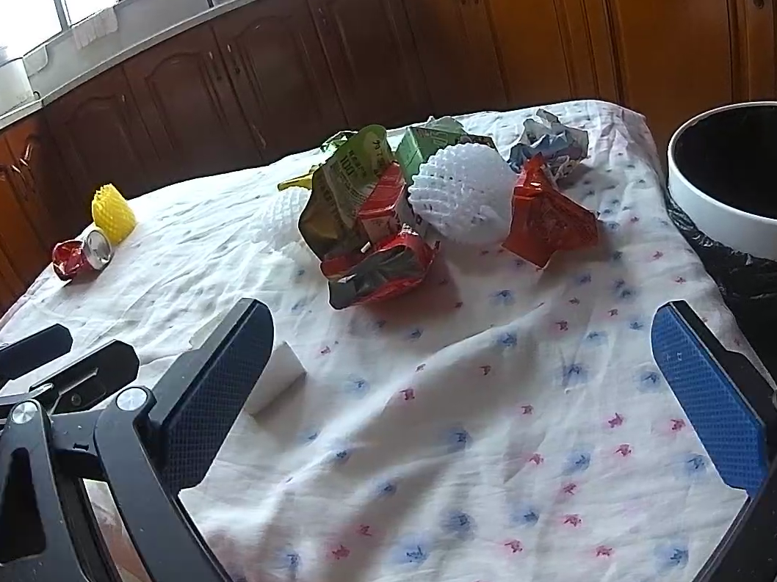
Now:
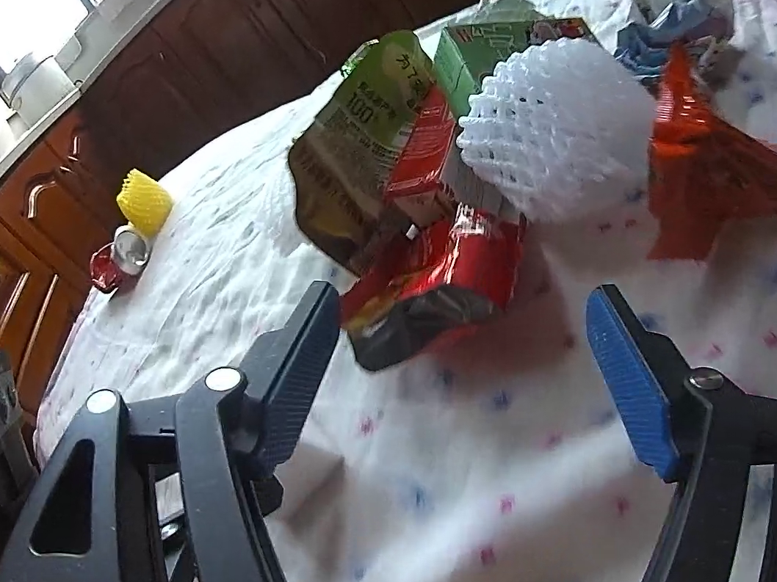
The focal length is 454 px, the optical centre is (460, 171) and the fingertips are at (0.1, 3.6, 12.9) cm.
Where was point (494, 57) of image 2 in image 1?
[436, 147]
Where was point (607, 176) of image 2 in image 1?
[488, 218]
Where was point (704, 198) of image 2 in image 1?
[540, 232]
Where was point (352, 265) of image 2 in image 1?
[327, 256]
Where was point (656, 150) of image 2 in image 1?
[514, 201]
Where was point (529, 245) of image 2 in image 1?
[439, 257]
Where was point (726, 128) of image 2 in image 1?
[556, 194]
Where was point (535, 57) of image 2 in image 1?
[459, 149]
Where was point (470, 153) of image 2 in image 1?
[414, 195]
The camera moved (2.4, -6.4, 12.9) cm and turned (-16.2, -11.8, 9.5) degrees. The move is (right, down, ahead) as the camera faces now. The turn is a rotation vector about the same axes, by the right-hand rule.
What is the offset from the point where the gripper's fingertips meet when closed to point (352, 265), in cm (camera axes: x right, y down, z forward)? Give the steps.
Match in image 1: (327, 256)
Lens distortion: small
Without the rotation = (327, 256) rotated by (16.2, 11.8, -9.5) degrees = (430, 138)
Shift in y = 138 − 265 = -127 px
Pixels from centre = 138 − 171 = -33 px
Depth = (focal length × move down − pixels from centre × move ahead) / shift = (454 × (-6.4) − (-33) × 12.9) / (-127) = (-2905.6 − (-425.7)) / (-127) = -2479.9 / (-127) = 19.5 cm
Right of the camera ≈ -4.8 cm
Down from the camera ≈ 4.2 cm
From the fingertips = (right, down, depth) − fingertips = (-4.8, 4.2, 19.5) − (0.1, 3.6, 12.9) = (-4.9, 0.6, 6.6) cm
Would the fingertips close on that exact spot? no
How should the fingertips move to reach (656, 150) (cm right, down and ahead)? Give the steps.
Match in image 1: (514, 201)
Lens distortion: small
Without the rotation = (514, 201) rotated by (16.2, 11.8, -9.5) degrees = (609, 51)
Shift in y = 51 − 150 = -99 px
Pixels from centre = 51 − 171 = -120 px
Depth = (focal length × move down − pixels from centre × move ahead) / shift = (454 × (-6.4) − (-120) × 12.9) / (-99) = (-2905.6 − (-1548)) / (-99) = -1357.6 / (-99) = 13.7 cm
Right of the camera ≈ 6.4 cm
Down from the camera ≈ -0.7 cm
From the fingertips = (right, down, depth) − fingertips = (6.4, -0.7, 13.7) − (0.1, 3.6, 12.9) = (6.3, -4.3, 0.8) cm
Would the fingertips close on that exact spot? no
